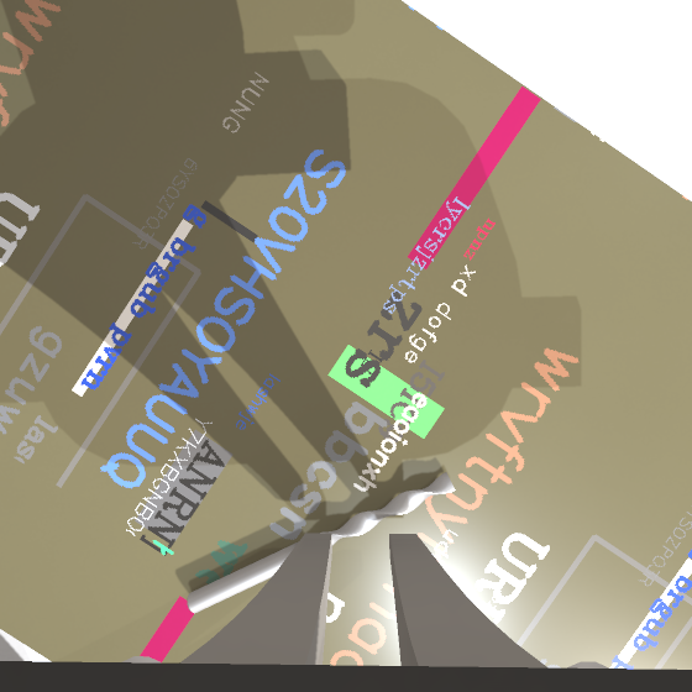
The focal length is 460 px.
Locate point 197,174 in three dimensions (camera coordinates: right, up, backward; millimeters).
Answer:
(-33, 38, -101)

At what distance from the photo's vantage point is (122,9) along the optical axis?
0.327 ft

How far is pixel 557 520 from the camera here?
10.4 cm

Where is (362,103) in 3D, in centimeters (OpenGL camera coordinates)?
(0.4, 5.3, -10.0)

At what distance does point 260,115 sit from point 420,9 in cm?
4.9

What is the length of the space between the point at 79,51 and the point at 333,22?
0.056 metres

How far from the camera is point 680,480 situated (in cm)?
10.4

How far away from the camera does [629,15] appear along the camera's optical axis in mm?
111

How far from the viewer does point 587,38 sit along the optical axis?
4.37 inches

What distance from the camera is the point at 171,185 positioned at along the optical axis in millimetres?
101

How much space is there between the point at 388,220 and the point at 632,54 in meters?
0.074

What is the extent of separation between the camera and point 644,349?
0.103 metres

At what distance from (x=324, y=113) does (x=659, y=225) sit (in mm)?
78

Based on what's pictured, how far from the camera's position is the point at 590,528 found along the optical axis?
0.342 feet

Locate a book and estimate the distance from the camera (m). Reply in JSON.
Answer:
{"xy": [329, 334], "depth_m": 0.102}
